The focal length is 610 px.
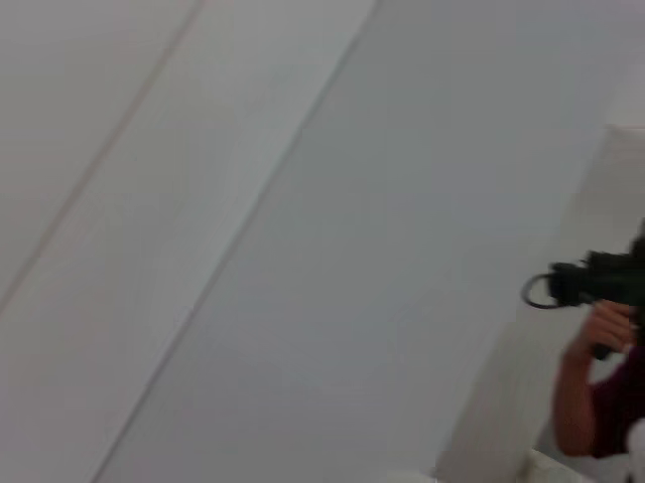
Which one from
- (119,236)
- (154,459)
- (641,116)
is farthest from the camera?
(641,116)

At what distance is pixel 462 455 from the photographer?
167.4cm

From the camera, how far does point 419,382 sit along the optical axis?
0.813 meters

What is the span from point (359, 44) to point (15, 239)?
22.40 inches

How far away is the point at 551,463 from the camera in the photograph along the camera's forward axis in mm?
1611

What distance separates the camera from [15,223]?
0.446m

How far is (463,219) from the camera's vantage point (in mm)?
834

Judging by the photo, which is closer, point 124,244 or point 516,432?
point 124,244

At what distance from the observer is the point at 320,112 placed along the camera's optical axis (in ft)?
2.809

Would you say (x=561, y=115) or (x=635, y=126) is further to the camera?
(x=635, y=126)

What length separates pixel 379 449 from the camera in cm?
80.2

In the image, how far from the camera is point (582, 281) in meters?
0.951

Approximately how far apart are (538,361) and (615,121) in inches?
26.46

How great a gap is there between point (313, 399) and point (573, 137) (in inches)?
19.57

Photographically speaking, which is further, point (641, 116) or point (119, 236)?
point (641, 116)

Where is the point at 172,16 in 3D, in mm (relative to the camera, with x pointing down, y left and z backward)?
(-182, 114, -494)

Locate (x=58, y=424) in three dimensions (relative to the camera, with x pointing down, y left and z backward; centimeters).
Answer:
(18.7, 26.7, -64.4)

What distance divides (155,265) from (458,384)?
16.58 inches

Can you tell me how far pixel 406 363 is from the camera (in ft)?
2.678

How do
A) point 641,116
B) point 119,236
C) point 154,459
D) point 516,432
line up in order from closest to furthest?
point 119,236 < point 154,459 < point 641,116 < point 516,432

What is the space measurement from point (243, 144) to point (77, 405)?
0.345 m

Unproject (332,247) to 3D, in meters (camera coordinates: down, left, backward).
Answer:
(0.004, -0.022, -0.836)

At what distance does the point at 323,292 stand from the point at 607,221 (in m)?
0.884
